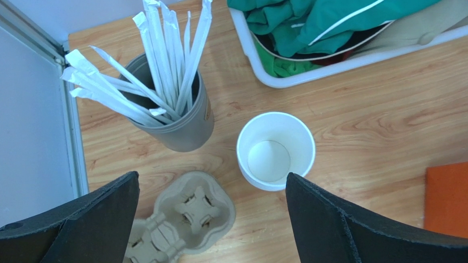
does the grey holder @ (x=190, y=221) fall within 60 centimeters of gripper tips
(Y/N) Y
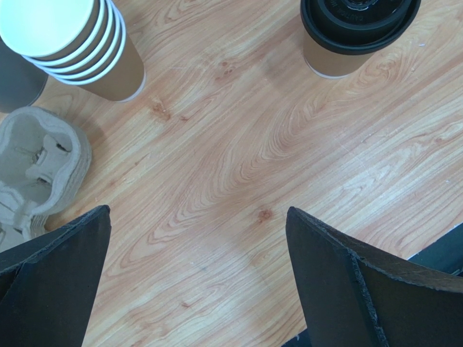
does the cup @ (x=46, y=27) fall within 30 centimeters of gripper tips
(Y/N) Y
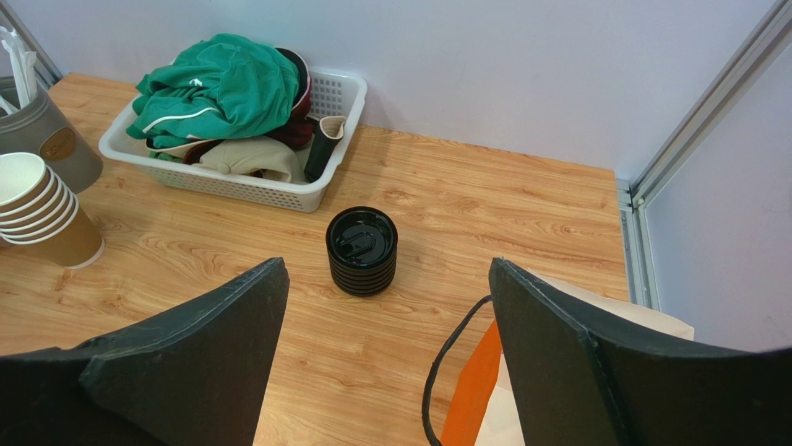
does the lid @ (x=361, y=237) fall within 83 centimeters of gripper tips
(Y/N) Y
